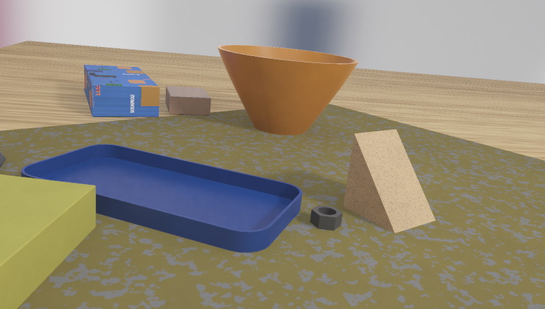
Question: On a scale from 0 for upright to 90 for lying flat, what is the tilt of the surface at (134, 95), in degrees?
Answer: 0 degrees

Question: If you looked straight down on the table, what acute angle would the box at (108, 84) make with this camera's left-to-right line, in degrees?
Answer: 67 degrees

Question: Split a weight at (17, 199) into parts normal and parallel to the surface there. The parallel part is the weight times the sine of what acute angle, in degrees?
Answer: 0 degrees

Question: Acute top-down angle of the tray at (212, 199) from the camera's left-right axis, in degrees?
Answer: 21 degrees

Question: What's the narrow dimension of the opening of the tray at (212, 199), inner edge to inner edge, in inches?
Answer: 3.1 inches

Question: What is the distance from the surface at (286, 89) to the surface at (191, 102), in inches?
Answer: 5.1 inches

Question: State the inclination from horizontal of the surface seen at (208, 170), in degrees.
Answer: 89 degrees

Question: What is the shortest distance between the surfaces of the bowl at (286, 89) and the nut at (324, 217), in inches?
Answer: 6.7 inches

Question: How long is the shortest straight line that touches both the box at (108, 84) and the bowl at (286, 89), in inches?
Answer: 2.7 inches

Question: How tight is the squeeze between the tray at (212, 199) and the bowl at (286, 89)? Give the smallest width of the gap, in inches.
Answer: 5.2 inches

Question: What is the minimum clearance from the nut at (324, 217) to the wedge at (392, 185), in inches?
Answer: 0.8 inches

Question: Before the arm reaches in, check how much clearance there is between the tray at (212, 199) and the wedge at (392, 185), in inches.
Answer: 1.2 inches

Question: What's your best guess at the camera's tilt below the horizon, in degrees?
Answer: 17 degrees

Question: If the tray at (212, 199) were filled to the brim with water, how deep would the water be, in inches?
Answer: 0.4 inches

